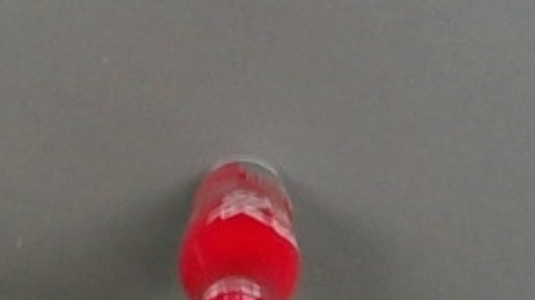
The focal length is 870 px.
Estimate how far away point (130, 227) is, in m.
0.468
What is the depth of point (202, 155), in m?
0.460
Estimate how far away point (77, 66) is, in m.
0.451
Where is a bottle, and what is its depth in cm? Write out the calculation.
Pixel: (240, 263)
Edges: (180, 266), (298, 266)
Apparent span = 298 - 180 = 118 px
Actual span ≈ 4.6 cm
Distance from the camera = focal length · actual span / apparent span = 870 · 4.6 / 118 = 33.9 cm
